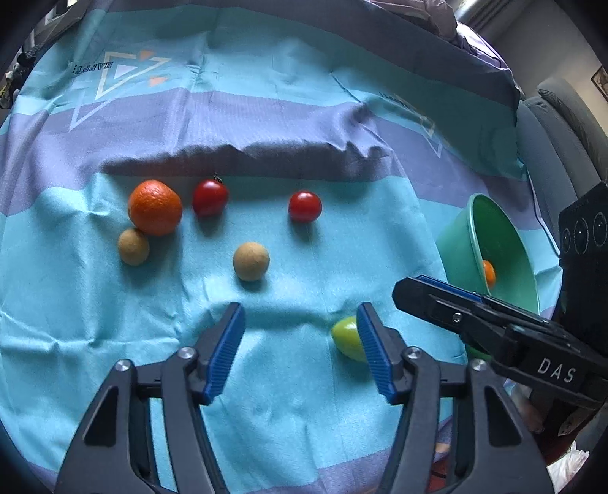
left or right: which way does the tan ball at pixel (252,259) go to reach the green fruit at pixel (345,335)?
right
Looking at the gripper camera image, is the small red tomato at pixel (304,205) narrower than 6cm? (Y/N)
Y
Quick one: the tan ball narrower than 5.3cm? (Y/N)
Y
Compared to the small red tomato at pixel (304,205), is the green fruit at pixel (345,335) down or up on screen?
down
is the tan ball down or up from the green fruit at pixel (345,335) in the photo? one word answer
up
